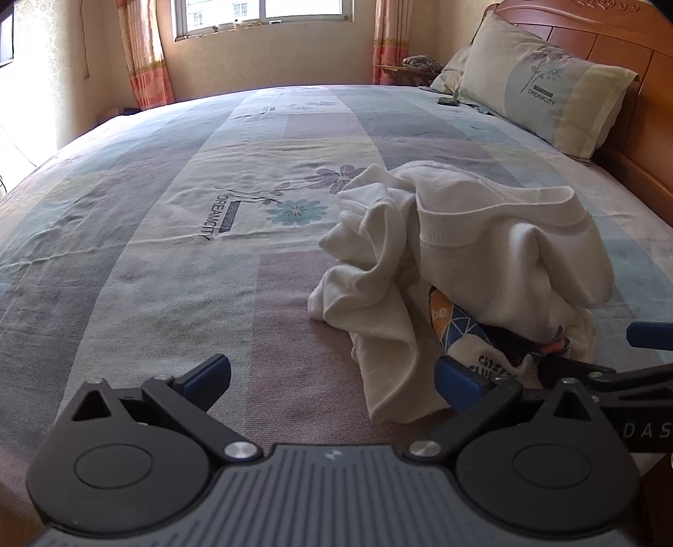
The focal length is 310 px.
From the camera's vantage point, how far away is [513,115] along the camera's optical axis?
2.582ft

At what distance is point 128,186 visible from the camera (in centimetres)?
44.8

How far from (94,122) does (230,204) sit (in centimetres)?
250.5

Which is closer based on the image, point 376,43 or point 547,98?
point 547,98

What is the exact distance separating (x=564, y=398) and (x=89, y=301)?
0.369 m

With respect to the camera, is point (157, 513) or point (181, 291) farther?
point (181, 291)

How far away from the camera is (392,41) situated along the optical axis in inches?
70.26

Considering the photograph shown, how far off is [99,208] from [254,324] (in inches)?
15.18

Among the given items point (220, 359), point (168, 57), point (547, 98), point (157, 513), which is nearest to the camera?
point (157, 513)

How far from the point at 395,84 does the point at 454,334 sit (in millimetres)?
2388

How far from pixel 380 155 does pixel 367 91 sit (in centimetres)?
86.5

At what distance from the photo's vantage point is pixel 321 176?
0.439 m

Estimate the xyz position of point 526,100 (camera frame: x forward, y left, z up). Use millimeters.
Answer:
(693, -585, 554)

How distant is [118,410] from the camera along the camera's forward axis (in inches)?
2.62

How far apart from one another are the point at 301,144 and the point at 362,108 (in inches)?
14.88

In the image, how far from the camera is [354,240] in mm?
192

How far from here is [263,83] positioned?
2050mm

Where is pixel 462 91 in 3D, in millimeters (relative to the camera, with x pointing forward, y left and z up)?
(1017, -527, 779)

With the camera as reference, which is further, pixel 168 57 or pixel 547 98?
pixel 168 57

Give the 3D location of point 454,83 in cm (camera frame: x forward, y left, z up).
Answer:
(119.6, -58.3, 95.5)

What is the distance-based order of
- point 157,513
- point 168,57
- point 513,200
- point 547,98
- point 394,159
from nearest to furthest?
point 157,513
point 513,200
point 394,159
point 547,98
point 168,57

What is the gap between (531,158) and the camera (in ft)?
1.840

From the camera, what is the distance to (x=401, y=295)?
18.3 centimetres
